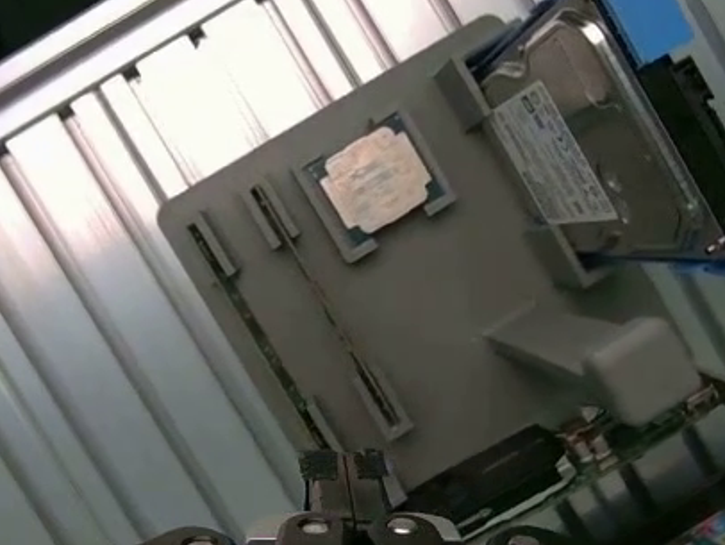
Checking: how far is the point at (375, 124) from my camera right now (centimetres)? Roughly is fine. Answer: Approximately 35 centimetres.
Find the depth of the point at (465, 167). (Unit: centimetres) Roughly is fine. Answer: That's 37 centimetres.
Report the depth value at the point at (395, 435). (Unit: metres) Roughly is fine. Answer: Estimated at 0.35 metres.
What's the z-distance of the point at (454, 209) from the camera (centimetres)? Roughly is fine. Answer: I'd estimate 37 centimetres.
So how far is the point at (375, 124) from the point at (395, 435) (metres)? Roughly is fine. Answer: Somewhere around 0.15 metres.
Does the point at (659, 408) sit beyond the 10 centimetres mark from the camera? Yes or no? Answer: Yes.
